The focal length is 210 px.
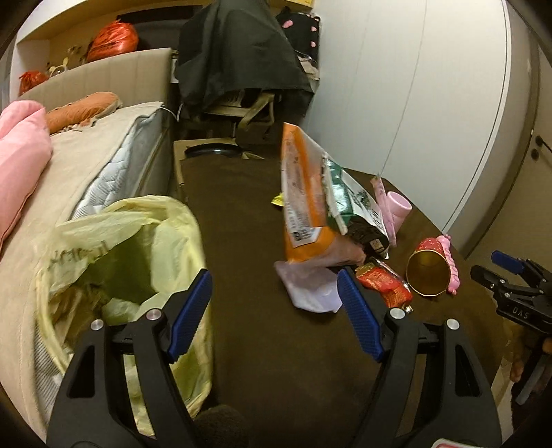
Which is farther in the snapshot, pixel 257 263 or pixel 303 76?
pixel 303 76

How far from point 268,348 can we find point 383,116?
955mm

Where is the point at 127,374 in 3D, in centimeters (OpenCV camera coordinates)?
(-12.2, 12.9, 10.8)

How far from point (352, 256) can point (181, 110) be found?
1203 millimetres

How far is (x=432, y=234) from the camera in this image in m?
0.385

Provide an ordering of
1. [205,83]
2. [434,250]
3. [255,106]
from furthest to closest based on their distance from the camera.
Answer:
1. [255,106]
2. [205,83]
3. [434,250]

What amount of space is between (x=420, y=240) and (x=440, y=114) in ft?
1.687

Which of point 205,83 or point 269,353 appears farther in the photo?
point 205,83

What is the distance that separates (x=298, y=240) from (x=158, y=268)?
0.522ft

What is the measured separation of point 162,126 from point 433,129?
4.134 feet

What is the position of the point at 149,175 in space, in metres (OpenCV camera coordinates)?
(-0.498, -0.181, 0.733)

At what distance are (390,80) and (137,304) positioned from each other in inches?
43.09

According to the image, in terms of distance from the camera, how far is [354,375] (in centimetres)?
14.1

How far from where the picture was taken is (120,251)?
24.6 cm

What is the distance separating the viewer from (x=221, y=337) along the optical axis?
15.3 cm

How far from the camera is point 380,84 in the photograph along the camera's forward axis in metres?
0.720

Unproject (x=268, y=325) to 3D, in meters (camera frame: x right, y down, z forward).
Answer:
(-0.005, 0.093, 0.171)

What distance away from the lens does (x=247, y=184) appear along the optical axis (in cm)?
34.5

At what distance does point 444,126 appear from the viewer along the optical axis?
0.488 meters

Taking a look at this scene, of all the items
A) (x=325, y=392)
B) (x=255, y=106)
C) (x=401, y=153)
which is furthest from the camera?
(x=255, y=106)

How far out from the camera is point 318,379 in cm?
13.7

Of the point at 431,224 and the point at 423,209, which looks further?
the point at 423,209

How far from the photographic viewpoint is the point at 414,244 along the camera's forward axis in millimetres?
334
